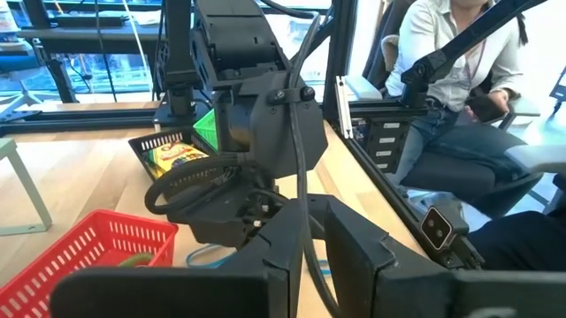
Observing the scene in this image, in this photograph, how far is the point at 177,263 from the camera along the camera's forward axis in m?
0.350

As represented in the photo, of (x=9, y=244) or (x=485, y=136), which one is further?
(x=485, y=136)

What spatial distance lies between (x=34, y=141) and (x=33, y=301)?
444 mm

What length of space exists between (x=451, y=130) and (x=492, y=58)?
0.891 ft

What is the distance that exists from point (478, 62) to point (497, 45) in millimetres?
71

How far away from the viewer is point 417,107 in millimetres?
772

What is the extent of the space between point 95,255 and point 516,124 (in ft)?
4.292

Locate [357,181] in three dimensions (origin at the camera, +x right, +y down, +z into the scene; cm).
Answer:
(12.9, 3.5, 51.4)

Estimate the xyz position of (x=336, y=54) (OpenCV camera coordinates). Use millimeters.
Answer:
(118, -250, 664)

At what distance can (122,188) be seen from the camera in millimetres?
467

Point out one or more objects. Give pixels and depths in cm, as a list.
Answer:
- seated person (460, 97): 103.4 cm
- red basket (106, 256): 34.9 cm

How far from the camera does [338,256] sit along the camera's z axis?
84 millimetres

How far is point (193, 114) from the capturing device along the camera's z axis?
66.5cm

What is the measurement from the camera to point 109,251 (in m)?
0.355

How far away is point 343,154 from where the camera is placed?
0.597 meters

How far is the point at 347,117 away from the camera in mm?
666

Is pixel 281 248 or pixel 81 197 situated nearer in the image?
pixel 281 248

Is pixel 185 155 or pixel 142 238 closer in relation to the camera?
pixel 142 238
